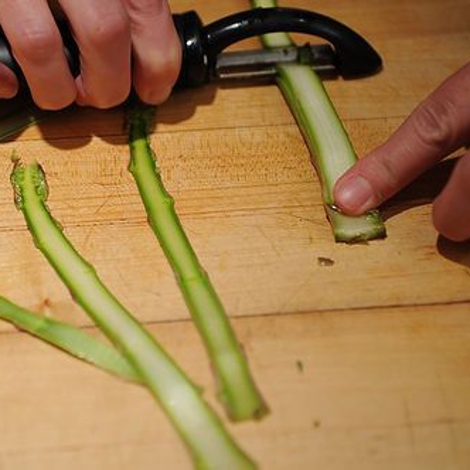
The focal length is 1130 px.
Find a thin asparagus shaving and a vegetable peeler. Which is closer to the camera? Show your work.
Thin asparagus shaving: at (193, 276), depth ≈ 38.4 cm
Vegetable peeler: at (196, 50), depth ≈ 43.5 cm
Depths: 38.4 < 43.5
Closer: thin asparagus shaving
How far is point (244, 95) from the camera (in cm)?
45.4
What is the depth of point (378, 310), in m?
0.378
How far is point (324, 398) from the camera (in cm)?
35.8
